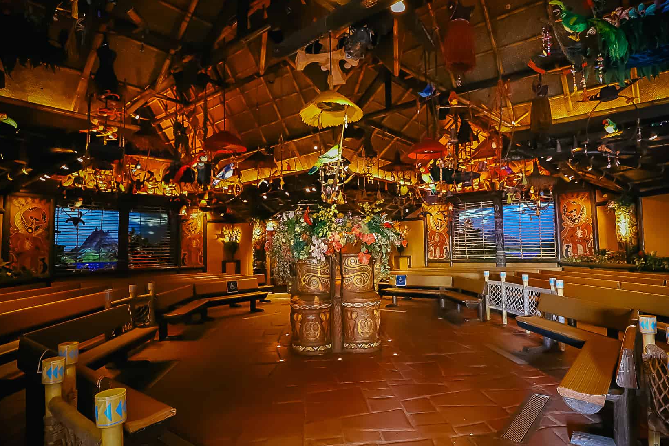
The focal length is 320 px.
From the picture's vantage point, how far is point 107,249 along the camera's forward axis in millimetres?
10280

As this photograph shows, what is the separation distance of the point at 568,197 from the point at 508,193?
435cm

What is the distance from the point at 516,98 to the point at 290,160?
6.61 metres

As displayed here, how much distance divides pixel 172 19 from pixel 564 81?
7740mm

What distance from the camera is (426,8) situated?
18.2 ft

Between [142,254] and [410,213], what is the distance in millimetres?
9294

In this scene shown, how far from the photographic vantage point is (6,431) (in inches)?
118

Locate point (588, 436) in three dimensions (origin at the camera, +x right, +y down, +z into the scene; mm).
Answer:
(2043, 1706, 2510)

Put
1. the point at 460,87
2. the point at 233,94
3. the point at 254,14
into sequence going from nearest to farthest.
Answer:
the point at 254,14, the point at 460,87, the point at 233,94

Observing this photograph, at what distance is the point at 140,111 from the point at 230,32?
3760 mm

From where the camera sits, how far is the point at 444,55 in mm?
3742

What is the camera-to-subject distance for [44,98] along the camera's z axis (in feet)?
17.8

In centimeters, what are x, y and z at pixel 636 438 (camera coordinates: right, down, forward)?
(227, 161, 233)

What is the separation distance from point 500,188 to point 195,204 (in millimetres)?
9081

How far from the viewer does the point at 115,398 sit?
4.33 ft

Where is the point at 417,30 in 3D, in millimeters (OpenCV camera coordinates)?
(965, -2224, 3689)

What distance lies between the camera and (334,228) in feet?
15.6

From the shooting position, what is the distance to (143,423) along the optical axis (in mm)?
1955

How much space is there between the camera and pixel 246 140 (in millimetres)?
10206

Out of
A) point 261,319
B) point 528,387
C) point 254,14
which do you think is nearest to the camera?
point 528,387

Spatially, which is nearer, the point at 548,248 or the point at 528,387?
the point at 528,387

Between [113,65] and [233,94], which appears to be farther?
[233,94]

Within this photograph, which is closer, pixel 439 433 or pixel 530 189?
pixel 439 433
